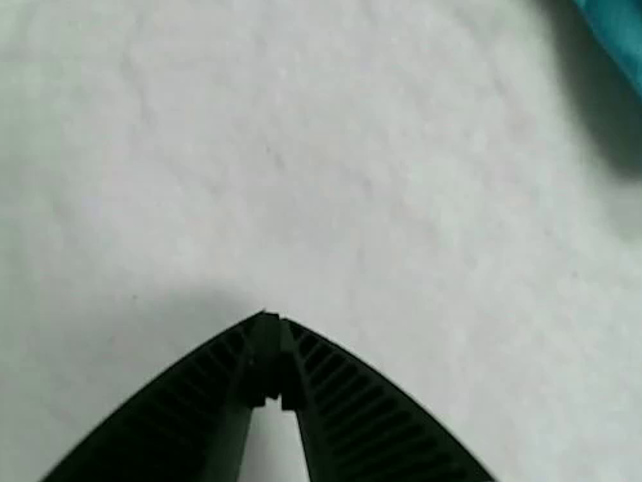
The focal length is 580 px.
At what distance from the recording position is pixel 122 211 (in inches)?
6.38

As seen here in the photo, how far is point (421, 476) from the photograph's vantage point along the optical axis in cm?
8.4

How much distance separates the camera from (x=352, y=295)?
148 millimetres

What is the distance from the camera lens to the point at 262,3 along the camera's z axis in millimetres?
160

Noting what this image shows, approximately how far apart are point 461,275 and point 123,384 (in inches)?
3.64

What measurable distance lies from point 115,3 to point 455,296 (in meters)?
0.123

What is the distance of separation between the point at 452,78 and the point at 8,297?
134mm

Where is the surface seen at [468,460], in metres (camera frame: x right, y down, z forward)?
(0.022, 0.032, 0.087)

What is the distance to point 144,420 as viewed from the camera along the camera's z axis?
0.305ft

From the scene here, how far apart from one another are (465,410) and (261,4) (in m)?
0.118

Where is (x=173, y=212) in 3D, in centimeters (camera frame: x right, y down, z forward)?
(-4.1, -0.8, 16.1)

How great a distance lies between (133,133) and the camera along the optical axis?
16.2 cm

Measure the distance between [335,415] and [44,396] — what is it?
9.7 centimetres

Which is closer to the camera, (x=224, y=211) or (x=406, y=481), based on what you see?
(x=406, y=481)

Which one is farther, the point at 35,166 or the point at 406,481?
the point at 35,166

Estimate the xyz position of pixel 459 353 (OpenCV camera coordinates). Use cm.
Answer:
(3.4, 2.7, 14.2)

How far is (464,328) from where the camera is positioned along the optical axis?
5.63 inches

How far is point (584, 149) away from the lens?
145mm

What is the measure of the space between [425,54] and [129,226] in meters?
0.092

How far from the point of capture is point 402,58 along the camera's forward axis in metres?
0.156

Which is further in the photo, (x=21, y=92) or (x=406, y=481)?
(x=21, y=92)
